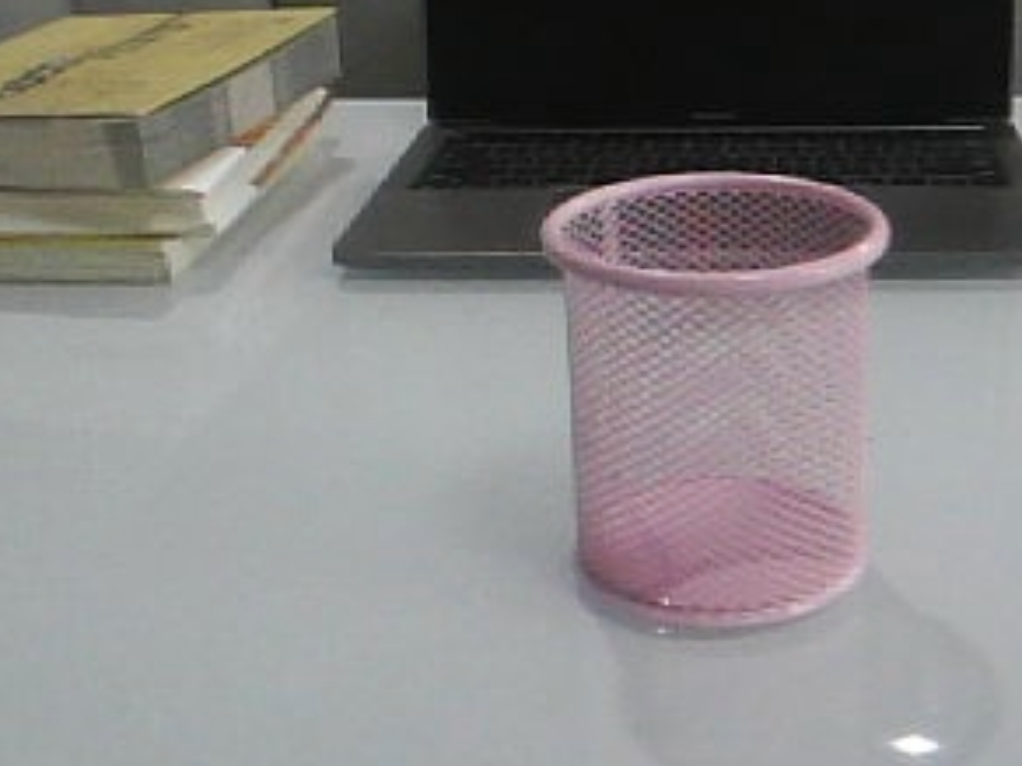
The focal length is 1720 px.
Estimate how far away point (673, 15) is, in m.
0.876
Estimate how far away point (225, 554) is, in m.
0.495
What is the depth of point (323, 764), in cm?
40.1
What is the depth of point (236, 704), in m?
0.425
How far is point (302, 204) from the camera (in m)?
0.817
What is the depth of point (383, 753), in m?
0.406
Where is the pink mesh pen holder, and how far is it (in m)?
(719, 313), 0.413 m
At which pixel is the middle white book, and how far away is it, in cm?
(183, 204), 69.7 cm
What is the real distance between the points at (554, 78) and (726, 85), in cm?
8.8
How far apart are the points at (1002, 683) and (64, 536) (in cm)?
27.7
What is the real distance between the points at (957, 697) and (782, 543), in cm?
5.9
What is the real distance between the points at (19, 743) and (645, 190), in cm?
21.4
